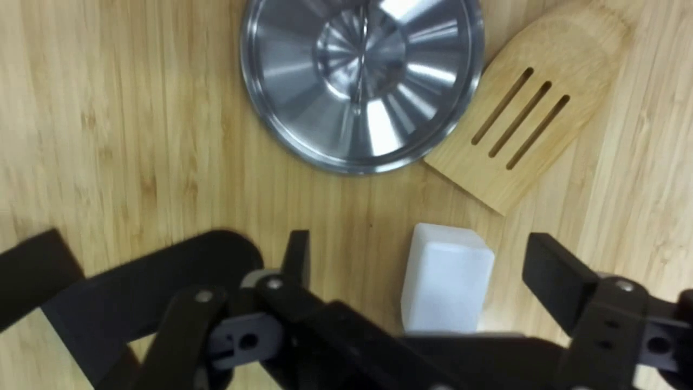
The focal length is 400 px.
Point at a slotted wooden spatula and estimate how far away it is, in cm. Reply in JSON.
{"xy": [549, 76], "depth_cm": 19.9}
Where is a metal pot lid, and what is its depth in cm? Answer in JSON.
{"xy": [361, 66], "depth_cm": 20.3}
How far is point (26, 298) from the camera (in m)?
0.209
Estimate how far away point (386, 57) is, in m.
0.201
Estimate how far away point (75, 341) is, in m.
0.255
